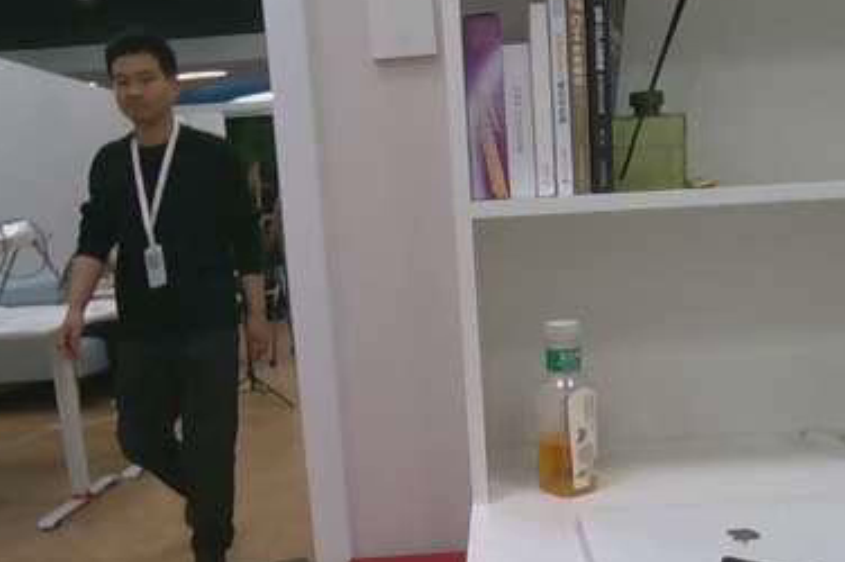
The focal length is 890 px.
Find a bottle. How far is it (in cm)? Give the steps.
Pixel: (565, 399)
Endpoints: (567, 320), (567, 495)
Span in pixels = 495 - 320 = 175 px
Real span: about 20.3 cm
Distance from the camera = focal length * real span / span in pixels = 890 * 20.3 / 175 = 103.2 cm
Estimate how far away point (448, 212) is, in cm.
120.3
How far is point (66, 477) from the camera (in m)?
3.84
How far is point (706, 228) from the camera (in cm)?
119.0
